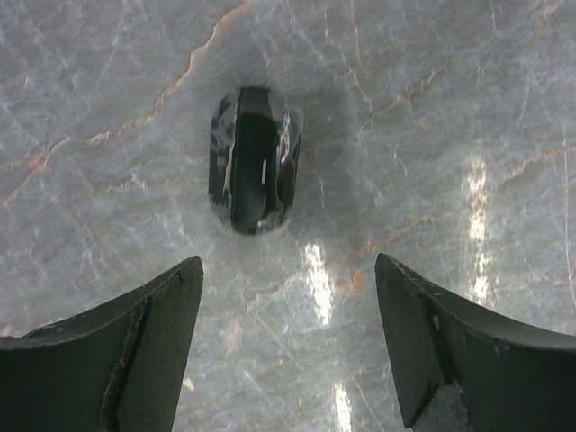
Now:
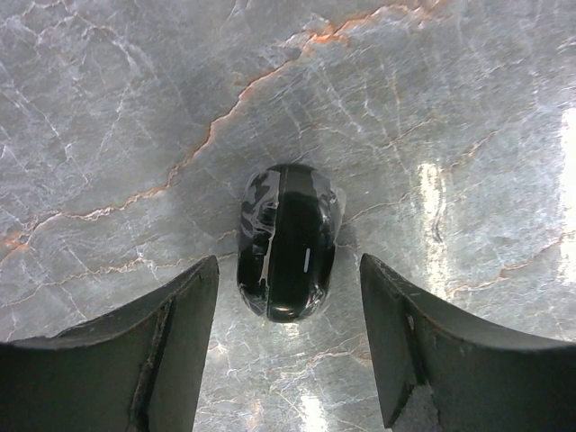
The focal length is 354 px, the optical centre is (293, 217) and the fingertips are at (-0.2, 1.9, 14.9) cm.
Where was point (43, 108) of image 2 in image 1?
[55, 43]
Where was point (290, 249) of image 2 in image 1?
[248, 160]
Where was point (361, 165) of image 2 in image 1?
[323, 91]
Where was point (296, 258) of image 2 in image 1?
[255, 169]
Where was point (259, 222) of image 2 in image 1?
[222, 135]
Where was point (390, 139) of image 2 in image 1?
[349, 67]
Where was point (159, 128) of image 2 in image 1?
[148, 59]
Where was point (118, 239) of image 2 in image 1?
[116, 161]
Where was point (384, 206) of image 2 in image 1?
[346, 133]
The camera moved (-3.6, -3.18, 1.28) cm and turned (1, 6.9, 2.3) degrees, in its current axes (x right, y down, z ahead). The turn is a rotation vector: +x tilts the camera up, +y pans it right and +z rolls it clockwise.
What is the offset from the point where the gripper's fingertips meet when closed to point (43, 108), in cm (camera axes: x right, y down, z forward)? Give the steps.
In image 1: (55, 43)
Lens distortion: small
With the camera's turn undone = (55, 43) rotated by (-1, -6.9, -2.3) degrees = (-18, 46)
Shift in y = 46 - 108 = -62 px
Pixels from centre = 46 - 217 = -171 px
Depth = (focal length * move down - pixels from centre * move ahead) / shift = (354 * (-3.18) - (-171) * 1.28) / (-62) = (-1125.72 - (-218.88)) / (-62) = -906.84 / (-62) = 14.6 cm
Right of the camera = (x - centre x) * depth / focal length = (43 - 293) * 14.6 / 354 = -10.3 cm
Down from the camera = (y - centre y) * depth / focal length = (108 - 217) * 14.6 / 354 = -4.5 cm
Offset = (right, down, depth) - fingertips = (-10.3, -4.5, 14.6) - (-0.2, 1.9, 14.9) = (-10.1, -6.4, -0.3) cm
Between the fingers? no
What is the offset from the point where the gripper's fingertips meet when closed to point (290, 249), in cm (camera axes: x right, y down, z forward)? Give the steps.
In image 1: (248, 160)
Lens distortion: small
With the camera's turn undone = (248, 160) rotated by (-1, -6.9, -2.3) degrees = (202, 168)
Shift in x = 202 - 290 = -88 px
Pixels from centre = 202 - 293 = -91 px
Depth = (focal length * move right - pixels from centre * move ahead) / shift = (354 * (-3.6) - (-91) * 1.28) / (-88) = (-1274.4 - (-116.48)) / (-88) = -1157.92 / (-88) = 13.2 cm
Right of the camera = (x - centre x) * depth / focal length = (290 - 293) * 13.2 / 354 = -0.1 cm
Down from the camera = (y - centre y) * depth / focal length = (249 - 217) * 13.2 / 354 = 1.2 cm
Offset = (right, down, depth) - fingertips = (-0.1, 1.2, 13.2) - (-0.2, 1.9, 14.9) = (0.1, -0.7, -1.7) cm
Between the fingers? no
